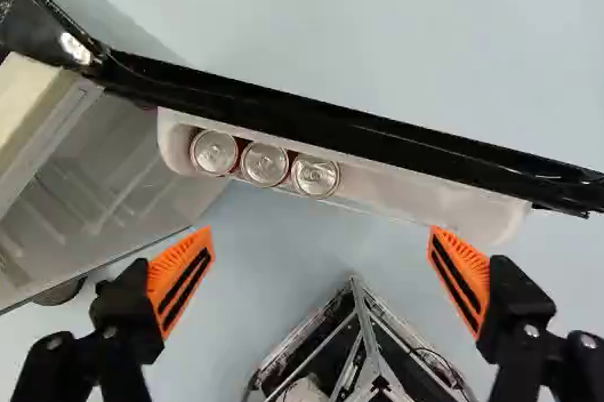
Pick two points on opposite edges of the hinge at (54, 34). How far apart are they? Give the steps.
Real size ≈ 4.2 cm
Endpoints: (37, 58), (67, 18)
Size in pixels = sqrt((67 - 37)^2 + (58 - 18)^2) = 50 px
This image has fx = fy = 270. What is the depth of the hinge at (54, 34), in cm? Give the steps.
Depth = focal length * real size / size in pixels = 270 * 4.2 / 50 = 22.7 cm
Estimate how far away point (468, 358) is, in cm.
100.8
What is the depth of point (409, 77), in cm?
100.9
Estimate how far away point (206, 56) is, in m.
1.027
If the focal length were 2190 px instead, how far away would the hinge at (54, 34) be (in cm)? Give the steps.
Depth = focal length * real size / size in pixels = 2190 * 4.2 / 50 = 184.0 cm
